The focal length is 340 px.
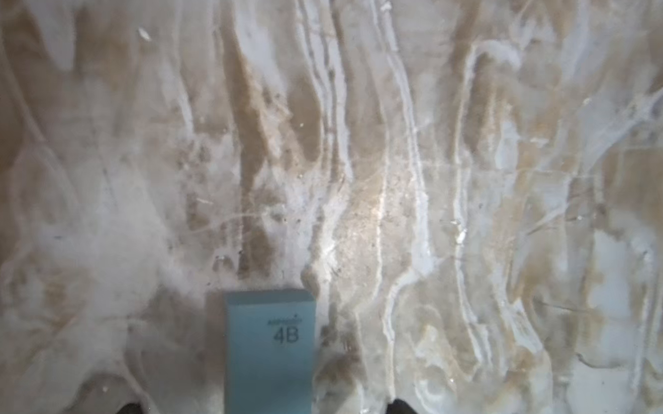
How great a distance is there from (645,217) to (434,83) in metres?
0.090

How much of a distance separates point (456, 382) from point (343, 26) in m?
0.112

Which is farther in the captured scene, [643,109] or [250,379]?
[643,109]

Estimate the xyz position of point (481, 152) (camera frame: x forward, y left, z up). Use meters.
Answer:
(0.112, -0.043, 0.015)

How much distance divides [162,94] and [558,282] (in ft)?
0.449

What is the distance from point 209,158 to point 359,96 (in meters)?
0.044

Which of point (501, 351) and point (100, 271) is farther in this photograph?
point (501, 351)

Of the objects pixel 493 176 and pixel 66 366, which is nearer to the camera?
pixel 66 366

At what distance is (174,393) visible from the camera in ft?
0.299

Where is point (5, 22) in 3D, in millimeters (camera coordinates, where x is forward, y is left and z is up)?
(66, 74, 40)

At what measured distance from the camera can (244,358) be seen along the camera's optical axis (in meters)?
0.087

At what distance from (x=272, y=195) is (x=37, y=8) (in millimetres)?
69

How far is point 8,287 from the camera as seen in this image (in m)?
0.073

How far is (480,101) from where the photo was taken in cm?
10.9

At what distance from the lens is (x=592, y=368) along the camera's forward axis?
14.2cm

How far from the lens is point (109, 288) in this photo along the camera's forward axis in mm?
81

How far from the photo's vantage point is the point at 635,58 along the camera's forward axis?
124mm

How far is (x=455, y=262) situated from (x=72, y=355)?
0.117m

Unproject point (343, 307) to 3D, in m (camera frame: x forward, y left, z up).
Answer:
(0.105, -0.003, -0.029)

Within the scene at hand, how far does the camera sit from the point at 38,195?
0.239 ft

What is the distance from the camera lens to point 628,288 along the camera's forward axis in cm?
14.0
